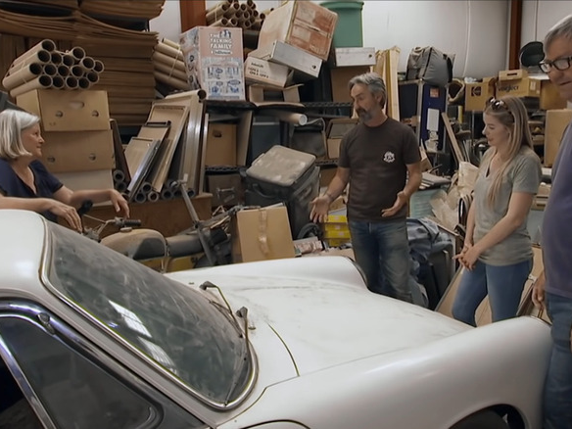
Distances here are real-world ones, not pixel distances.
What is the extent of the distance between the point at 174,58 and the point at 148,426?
4.67m

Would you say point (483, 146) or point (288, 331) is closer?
point (288, 331)

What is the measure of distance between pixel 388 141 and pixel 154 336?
7.00 feet

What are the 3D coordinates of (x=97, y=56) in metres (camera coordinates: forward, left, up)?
(4.72, 1.70, 1.42)

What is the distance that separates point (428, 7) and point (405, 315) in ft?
26.7

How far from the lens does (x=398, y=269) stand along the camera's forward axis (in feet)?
10.4

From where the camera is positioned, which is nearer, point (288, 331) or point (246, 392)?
point (246, 392)

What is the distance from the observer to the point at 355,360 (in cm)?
146

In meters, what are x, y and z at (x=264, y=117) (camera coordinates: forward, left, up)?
(5.35, 0.21, 0.99)

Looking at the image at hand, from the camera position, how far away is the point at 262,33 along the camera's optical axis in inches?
222

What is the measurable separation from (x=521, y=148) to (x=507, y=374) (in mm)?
1241

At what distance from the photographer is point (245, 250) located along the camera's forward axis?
3.77 metres

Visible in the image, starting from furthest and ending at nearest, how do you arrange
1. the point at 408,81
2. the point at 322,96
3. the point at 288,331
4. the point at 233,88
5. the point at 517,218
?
the point at 408,81
the point at 322,96
the point at 233,88
the point at 517,218
the point at 288,331

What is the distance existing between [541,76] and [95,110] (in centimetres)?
670

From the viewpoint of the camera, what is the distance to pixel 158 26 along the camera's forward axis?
19.9ft

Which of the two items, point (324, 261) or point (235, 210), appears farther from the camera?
point (235, 210)

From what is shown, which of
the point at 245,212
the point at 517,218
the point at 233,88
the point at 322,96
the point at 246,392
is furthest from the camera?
the point at 322,96

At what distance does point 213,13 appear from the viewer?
5.84 m

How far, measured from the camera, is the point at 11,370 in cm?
109

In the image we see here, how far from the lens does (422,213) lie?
16.5 ft

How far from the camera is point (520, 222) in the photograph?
2.37 m

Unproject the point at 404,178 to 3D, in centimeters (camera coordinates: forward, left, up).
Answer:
(314, -70, 21)

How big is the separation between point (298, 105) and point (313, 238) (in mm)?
1655
